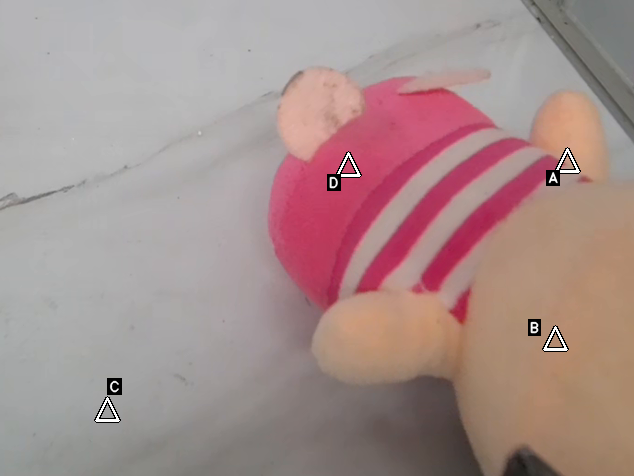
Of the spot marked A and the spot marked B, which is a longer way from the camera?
the spot marked A
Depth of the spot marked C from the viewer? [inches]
7.8 inches
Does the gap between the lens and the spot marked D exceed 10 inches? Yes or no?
no
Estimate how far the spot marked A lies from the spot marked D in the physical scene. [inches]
2.7 inches
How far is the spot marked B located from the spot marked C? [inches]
5.1 inches
